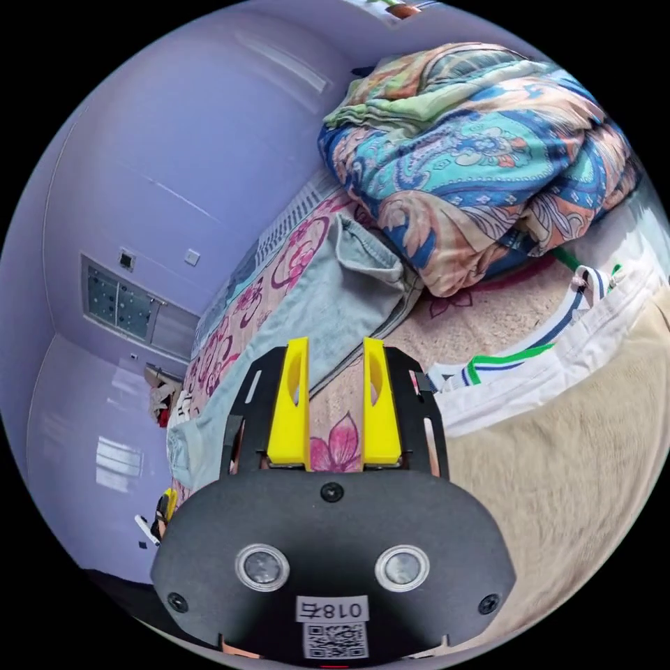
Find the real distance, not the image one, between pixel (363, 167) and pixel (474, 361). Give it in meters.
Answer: Roughly 0.330 m.
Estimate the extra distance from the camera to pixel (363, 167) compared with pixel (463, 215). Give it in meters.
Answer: Around 0.127 m deeper.
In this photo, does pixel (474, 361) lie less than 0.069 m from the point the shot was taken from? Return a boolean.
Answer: False
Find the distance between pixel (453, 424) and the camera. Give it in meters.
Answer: About 0.110 m from the camera.
